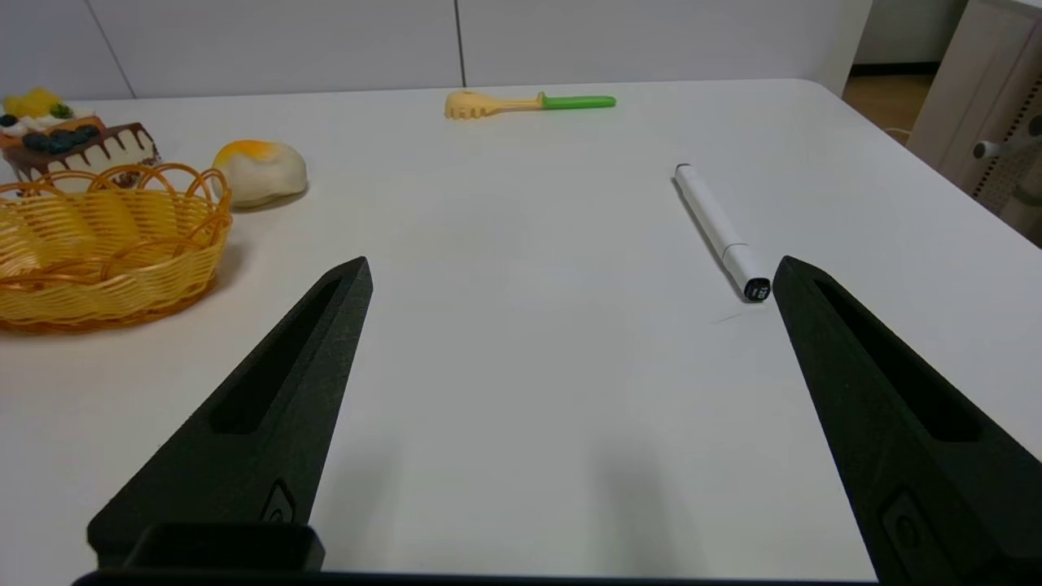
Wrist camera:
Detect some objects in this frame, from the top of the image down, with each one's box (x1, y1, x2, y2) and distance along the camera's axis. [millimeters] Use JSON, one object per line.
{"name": "green handled pasta spoon", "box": [444, 90, 616, 120], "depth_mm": 529}
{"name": "toy cake slice", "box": [2, 123, 160, 187], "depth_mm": 404}
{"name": "yellow wicker basket", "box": [0, 164, 232, 332], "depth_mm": 299}
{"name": "white marker", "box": [675, 164, 770, 302], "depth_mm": 312}

